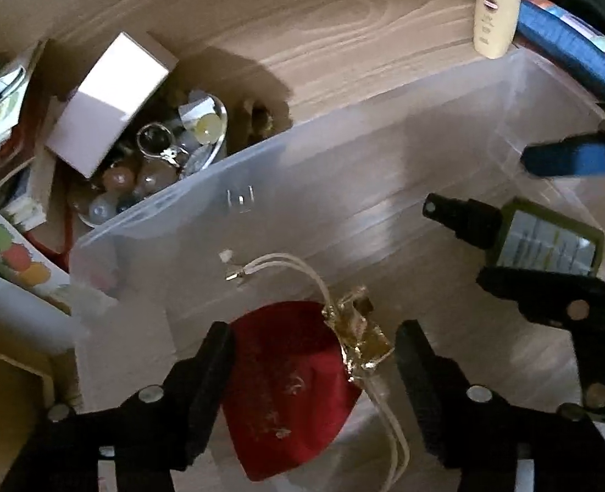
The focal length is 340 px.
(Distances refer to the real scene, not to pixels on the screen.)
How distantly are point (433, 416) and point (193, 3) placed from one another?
0.24m

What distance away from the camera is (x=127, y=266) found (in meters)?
0.14

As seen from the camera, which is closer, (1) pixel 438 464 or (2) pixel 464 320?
(1) pixel 438 464

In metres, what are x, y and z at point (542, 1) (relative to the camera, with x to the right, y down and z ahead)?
(0.224, -0.231, 0.193)

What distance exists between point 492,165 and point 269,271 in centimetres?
15.8

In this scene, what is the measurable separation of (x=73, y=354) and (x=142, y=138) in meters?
0.15

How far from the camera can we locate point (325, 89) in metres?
0.26

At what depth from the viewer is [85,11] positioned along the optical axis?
0.14 meters

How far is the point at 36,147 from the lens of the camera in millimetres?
126

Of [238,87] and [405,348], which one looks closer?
[405,348]

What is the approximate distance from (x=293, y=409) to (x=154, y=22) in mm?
232

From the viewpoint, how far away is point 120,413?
7.1 centimetres

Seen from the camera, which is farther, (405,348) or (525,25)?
(525,25)

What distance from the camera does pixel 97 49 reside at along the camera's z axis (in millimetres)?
160

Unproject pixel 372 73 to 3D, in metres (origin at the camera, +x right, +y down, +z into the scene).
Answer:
(0.060, -0.150, 0.264)

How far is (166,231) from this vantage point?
141mm

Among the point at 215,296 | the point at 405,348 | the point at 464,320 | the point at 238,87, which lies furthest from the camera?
the point at 238,87

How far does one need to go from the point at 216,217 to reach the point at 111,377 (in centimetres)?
8.2

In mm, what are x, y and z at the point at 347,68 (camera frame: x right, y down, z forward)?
(37, -151, 258)

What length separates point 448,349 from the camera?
0.15 m

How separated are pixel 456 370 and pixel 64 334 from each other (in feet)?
0.71

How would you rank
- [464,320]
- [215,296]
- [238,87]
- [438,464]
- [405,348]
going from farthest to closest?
[238,87] → [215,296] → [464,320] → [438,464] → [405,348]

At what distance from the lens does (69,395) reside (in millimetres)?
166
